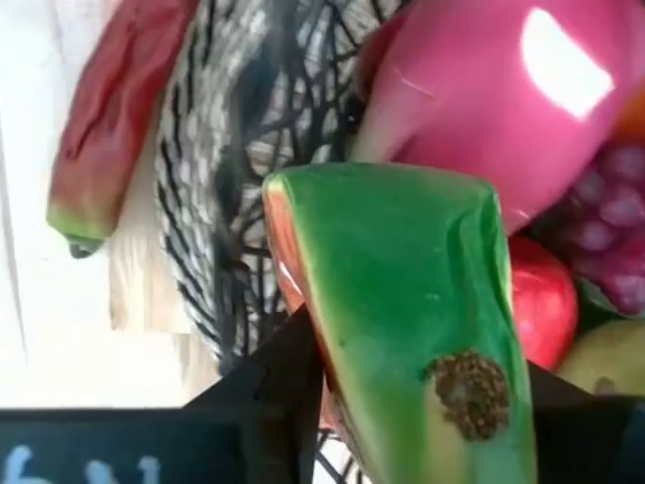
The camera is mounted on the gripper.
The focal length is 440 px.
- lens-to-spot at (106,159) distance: 18.4 centimetres
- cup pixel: not in this picture
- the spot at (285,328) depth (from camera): 8.5 centimetres
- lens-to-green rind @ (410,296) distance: 7.3 centimetres
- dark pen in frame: nope
